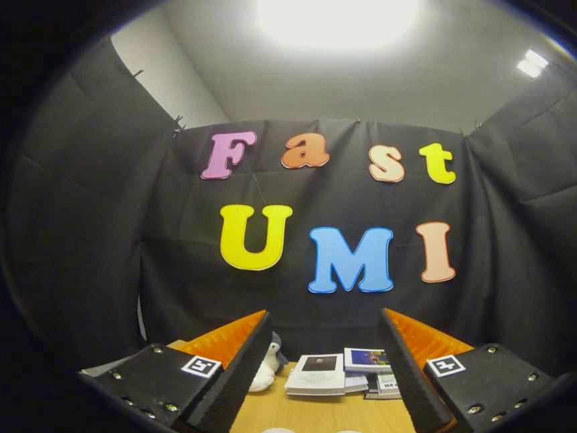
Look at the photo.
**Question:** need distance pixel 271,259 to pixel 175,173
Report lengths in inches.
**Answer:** Approximately 31.4 in

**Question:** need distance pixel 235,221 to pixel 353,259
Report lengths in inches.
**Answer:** Approximately 21.5 in

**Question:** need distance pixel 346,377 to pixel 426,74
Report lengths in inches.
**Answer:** Approximately 112.8 in

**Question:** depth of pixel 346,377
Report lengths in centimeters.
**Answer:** Approximately 45.8 cm

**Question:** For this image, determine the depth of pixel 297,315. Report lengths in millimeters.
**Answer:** Approximately 794 mm

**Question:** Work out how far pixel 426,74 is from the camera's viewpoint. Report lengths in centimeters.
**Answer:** Approximately 151.0 cm

